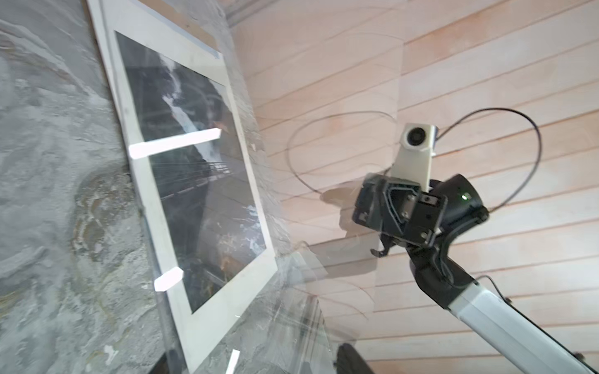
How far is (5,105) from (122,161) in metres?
0.10

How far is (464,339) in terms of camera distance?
29.71 inches

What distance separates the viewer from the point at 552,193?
2.204ft

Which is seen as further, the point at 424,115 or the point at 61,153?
the point at 424,115

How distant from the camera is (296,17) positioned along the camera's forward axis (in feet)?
2.23

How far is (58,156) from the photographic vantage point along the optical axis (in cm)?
19.8

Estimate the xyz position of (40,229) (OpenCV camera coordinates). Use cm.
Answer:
(-18.6, 2.8, 17.3)

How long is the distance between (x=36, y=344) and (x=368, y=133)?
680mm

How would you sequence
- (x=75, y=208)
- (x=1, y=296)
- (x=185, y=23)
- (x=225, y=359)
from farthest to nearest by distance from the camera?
(x=185, y=23) > (x=225, y=359) > (x=75, y=208) > (x=1, y=296)

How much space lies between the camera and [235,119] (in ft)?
1.79

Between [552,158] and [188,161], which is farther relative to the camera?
[552,158]

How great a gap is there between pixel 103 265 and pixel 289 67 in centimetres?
61.2

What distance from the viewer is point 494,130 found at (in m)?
0.67

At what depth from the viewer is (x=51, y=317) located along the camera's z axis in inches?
6.54

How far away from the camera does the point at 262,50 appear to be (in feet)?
2.32

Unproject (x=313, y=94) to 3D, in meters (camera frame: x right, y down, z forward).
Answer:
(0.029, -0.210, 0.710)

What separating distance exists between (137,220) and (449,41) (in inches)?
26.96

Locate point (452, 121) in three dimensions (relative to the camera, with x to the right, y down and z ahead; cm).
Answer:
(32.8, -13.1, 67.7)

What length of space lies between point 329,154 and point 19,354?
659mm

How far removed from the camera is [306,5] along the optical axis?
2.201 ft

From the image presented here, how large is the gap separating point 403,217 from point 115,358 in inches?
12.94

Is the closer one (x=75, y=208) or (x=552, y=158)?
(x=75, y=208)

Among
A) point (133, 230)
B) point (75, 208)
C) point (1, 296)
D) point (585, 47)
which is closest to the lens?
point (1, 296)
